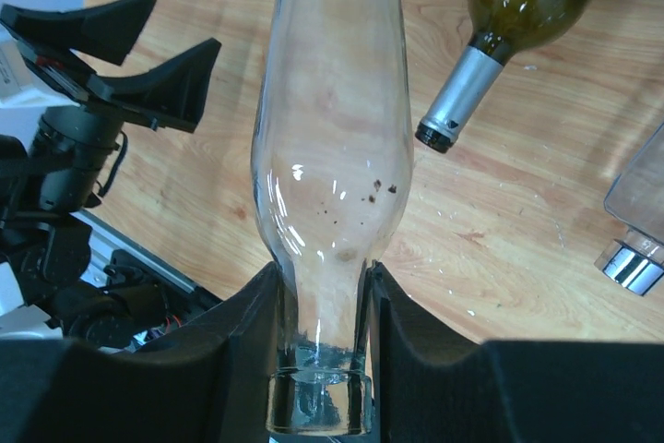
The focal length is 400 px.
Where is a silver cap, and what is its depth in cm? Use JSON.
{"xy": [622, 263], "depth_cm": 24.7}
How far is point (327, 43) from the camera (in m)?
0.125
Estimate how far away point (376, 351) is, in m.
0.115
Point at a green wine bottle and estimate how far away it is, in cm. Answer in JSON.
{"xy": [516, 25], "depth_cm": 23.8}
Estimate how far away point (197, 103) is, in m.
0.368
